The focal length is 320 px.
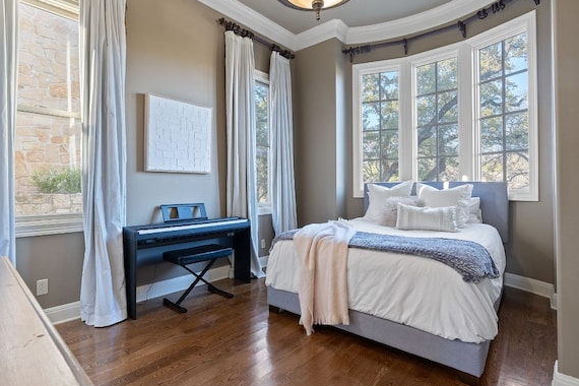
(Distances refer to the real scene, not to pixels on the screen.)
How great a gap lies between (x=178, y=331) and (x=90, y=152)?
1539 millimetres

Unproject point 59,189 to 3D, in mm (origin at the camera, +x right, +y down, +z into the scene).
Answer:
(-1848, -28, 2457)

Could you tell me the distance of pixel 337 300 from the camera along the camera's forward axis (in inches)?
86.0

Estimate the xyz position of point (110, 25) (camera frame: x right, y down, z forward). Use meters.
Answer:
(-1.47, -1.37, 2.54)

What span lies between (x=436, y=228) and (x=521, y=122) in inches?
60.7

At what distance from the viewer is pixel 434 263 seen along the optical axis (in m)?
1.85

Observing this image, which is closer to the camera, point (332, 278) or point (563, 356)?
point (563, 356)

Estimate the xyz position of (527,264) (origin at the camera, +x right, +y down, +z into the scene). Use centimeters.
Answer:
(240, 72, 329)

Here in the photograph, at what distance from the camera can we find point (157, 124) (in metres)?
2.99

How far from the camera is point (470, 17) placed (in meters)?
3.71

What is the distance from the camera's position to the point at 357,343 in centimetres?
218

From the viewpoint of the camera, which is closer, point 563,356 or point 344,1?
point 563,356

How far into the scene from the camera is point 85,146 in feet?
7.96

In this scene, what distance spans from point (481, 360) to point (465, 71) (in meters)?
3.26

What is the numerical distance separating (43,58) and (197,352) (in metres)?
2.51

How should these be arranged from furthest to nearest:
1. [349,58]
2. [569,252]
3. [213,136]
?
[349,58], [213,136], [569,252]

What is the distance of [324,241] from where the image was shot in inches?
91.8

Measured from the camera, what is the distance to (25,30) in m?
2.33

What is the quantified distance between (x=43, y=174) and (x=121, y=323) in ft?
4.34

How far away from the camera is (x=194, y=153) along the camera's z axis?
129 inches

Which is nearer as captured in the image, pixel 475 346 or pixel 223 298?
pixel 475 346

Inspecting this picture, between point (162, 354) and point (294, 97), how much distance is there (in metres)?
3.77

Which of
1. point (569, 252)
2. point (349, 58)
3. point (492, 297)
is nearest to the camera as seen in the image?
point (569, 252)
